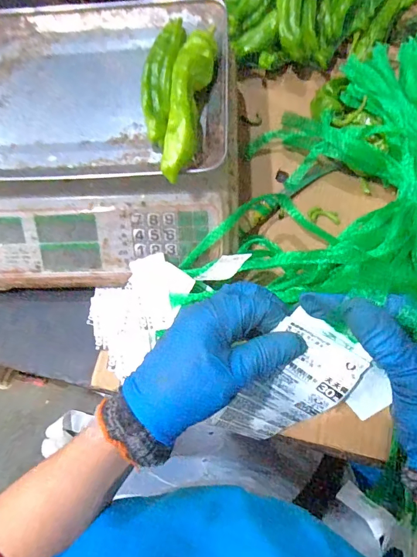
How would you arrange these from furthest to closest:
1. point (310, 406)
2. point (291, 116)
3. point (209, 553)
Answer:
point (291, 116), point (310, 406), point (209, 553)

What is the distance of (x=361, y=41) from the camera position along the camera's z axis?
1.823 ft

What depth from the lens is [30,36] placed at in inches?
18.95

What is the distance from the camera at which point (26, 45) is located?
0.48m

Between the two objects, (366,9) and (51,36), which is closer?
(51,36)

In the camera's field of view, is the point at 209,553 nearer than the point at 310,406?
Yes

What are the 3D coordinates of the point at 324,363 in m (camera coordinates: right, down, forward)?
(0.076, 0.055, 0.259)

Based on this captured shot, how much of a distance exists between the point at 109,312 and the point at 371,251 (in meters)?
0.29

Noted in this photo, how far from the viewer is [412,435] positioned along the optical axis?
246 millimetres

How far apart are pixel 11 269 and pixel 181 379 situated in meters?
0.31

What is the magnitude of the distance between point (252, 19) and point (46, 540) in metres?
0.63

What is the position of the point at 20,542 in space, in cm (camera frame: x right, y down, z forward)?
(-12.1, 17.0, 25.6)

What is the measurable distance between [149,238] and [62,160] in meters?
0.12

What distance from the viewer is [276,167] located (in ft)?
1.73

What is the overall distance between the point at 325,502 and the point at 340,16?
2.031ft

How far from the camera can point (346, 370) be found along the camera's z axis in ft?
0.84

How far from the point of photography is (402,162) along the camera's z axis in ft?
1.50

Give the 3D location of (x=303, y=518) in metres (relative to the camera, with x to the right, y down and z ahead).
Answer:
(0.070, 0.178, 0.294)

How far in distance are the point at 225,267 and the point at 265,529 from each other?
8.93 inches

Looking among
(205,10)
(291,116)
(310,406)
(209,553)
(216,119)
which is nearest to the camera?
(209,553)

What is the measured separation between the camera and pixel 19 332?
491 millimetres

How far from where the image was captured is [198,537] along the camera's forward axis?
251 millimetres

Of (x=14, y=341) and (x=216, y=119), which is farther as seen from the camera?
(x=14, y=341)
